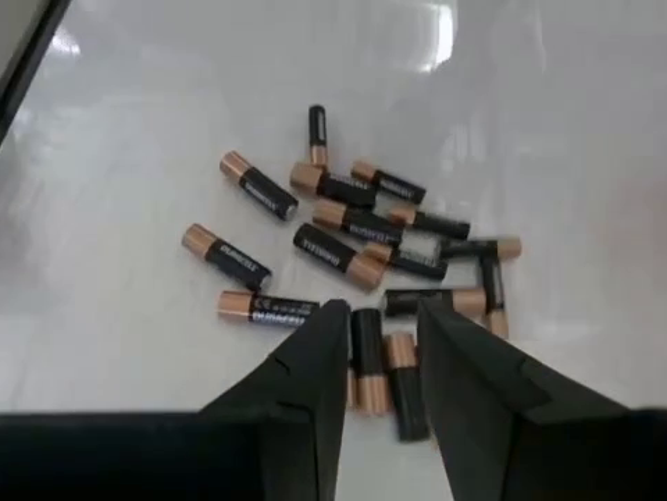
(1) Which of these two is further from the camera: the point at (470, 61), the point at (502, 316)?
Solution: point at (470, 61)
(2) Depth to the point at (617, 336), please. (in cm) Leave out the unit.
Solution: 22.4
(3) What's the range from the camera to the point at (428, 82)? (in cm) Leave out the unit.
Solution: 28.9
